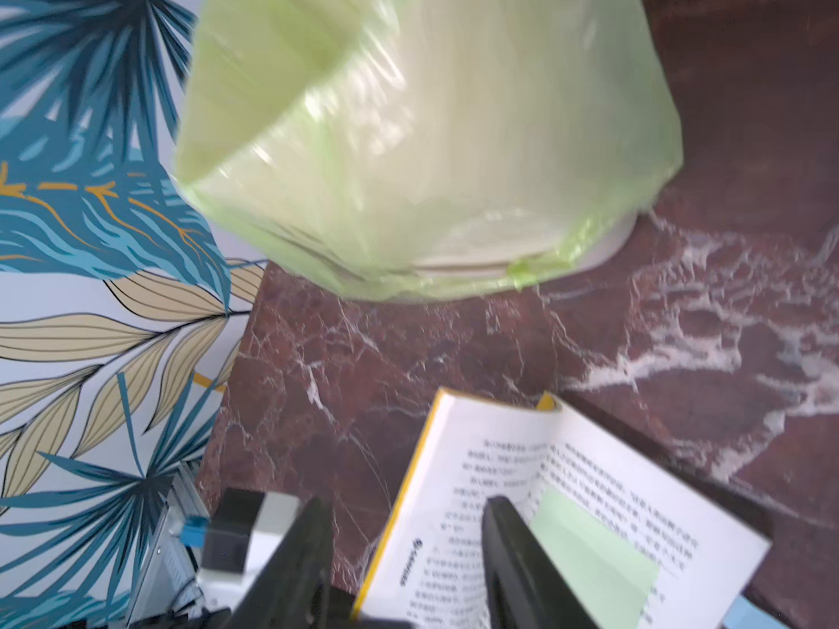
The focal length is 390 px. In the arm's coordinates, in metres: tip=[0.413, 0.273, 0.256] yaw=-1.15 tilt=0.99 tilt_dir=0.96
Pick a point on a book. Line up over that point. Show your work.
Book: pixel (656, 559)
Spot straight below the gripper: (612, 468)
Offset right in the picture: about 0.019 m
Offset up in the picture: about -0.049 m
Picture right, in the arm's axes = (cos(yaw), sin(yaw)) = (cos(-1.15), sin(-1.15)) = (0.408, -0.913)
Picture up, in the arm's axes = (-sin(yaw), cos(yaw)) = (0.913, 0.408)
Move = offset right * picture right + offset up * picture up = 0.019 * (0.408, -0.913) + (-0.049) * (0.913, 0.408) = (-0.037, -0.037) m
Target = tip + move = (0.413, 0.273) + (-0.037, -0.037) = (0.376, 0.236) m
Length of the move = sqrt((-0.037)^2 + (-0.037)^2) = 0.052 m
Lined up to begin with (within 0.02 m)? 0.052 >= 0.02, so no
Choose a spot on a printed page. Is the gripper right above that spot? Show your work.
Printed page: pixel (481, 449)
Spot straight below the gripper: (612, 468)
Offset right in the picture: about -0.051 m
Offset up in the picture: about 0.012 m
Picture right, in the arm's axes = (cos(yaw), sin(yaw)) = (cos(-1.15), sin(-1.15)) = (0.408, -0.913)
Picture up, in the arm's axes = (-sin(yaw), cos(yaw)) = (0.913, 0.408)
Move = offset right * picture right + offset up * picture up = -0.051 * (0.408, -0.913) + 0.012 * (0.913, 0.408) = (-0.010, 0.051) m
Target = tip + move = (0.413, 0.273) + (-0.010, 0.051) = (0.403, 0.324) m
Length of the move = sqrt((-0.010)^2 + 0.051^2) = 0.052 m
Lined up (within 0.02 m)? 0.052 >= 0.02, so no
